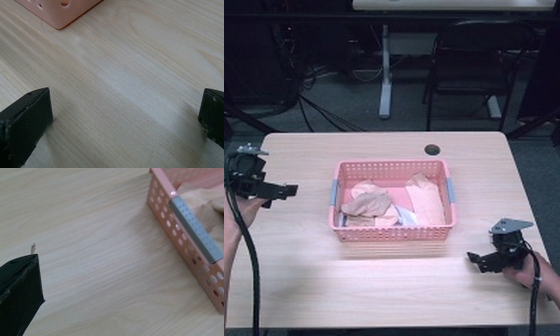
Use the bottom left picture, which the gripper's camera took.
<question>Planning a pinch grasp on the grey handle strip at 196,231: how wide is it? I need it in cm. Tell me briefly.</question>
<answer>Roughly 1.6 cm.</answer>
<question>What would the grey handle strip at 196,231 measure tip to tip? I need it in cm. Tell me briefly.</question>
<answer>Maybe 7.9 cm.</answer>
<question>depth of the grey handle strip at 196,231
I need it in cm. Tell me briefly.</question>
<answer>20.2 cm or so.</answer>
